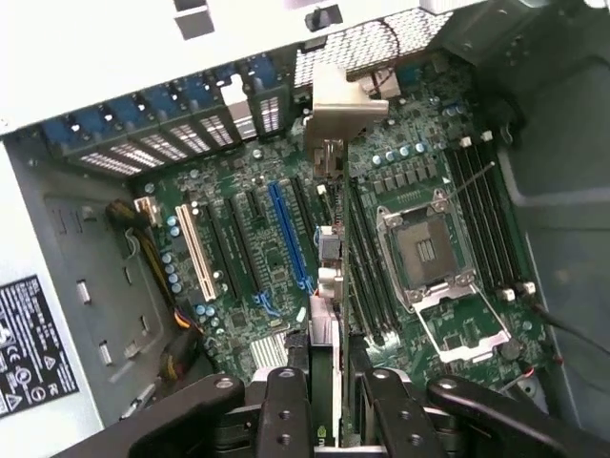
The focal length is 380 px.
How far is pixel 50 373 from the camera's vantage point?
0.631ft

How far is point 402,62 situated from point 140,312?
11.61 inches

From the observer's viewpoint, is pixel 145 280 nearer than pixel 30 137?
No

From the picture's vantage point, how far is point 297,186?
1.087 ft

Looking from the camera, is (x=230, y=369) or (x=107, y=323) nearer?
(x=107, y=323)

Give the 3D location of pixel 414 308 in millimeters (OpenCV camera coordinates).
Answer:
(102, 70, 348)

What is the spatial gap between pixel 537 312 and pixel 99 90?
36.3 cm

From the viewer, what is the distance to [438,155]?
347 mm

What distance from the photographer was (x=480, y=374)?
353 millimetres

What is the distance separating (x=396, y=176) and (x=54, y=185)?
10.22 inches

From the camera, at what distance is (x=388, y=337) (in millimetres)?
339

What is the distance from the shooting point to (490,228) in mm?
349

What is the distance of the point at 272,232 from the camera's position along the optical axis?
1.114 feet

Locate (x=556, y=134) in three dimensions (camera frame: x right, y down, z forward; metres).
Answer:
(0.189, -0.074, 0.278)

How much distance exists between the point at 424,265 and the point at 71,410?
0.933 ft

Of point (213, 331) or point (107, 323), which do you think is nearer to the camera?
point (107, 323)

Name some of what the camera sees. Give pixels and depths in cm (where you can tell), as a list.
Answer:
- gpu (324, 276)
- CPU socket (423, 252): 34.7 cm

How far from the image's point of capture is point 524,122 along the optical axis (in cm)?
30.6
